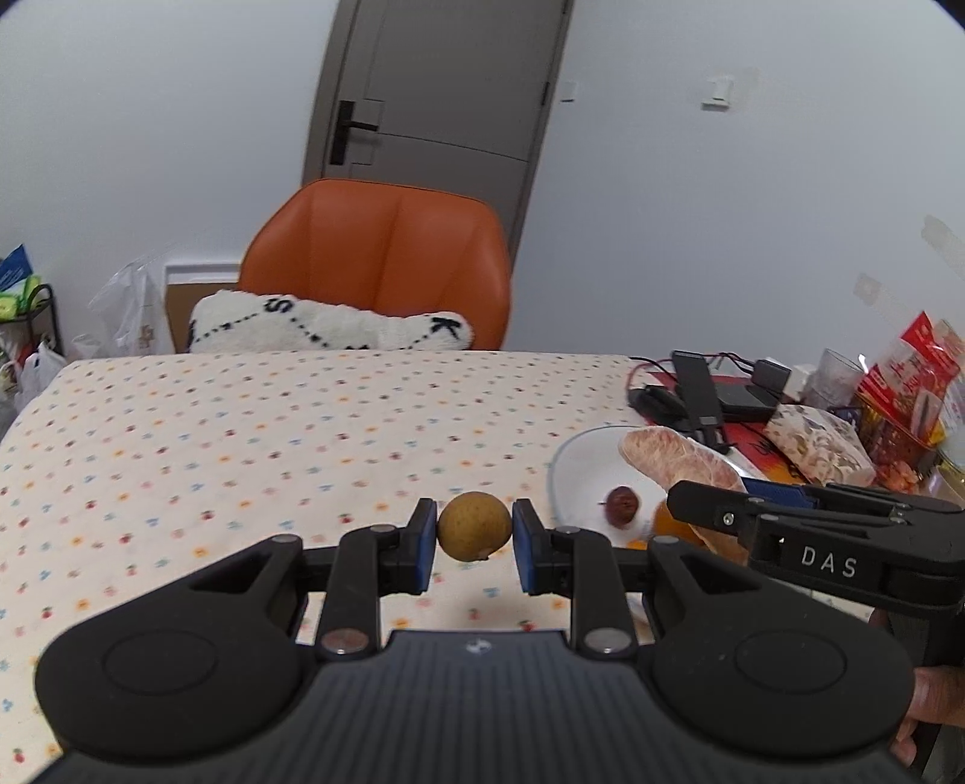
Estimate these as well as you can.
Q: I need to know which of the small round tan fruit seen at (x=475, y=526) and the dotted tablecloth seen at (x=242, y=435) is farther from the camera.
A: dotted tablecloth
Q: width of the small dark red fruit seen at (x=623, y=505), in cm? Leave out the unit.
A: 2.7
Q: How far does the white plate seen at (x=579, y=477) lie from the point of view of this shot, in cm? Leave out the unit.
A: 31.0
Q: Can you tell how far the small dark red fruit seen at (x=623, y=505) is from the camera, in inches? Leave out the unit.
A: 11.4
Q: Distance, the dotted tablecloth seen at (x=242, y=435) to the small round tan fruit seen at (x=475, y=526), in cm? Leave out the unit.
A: 24.3
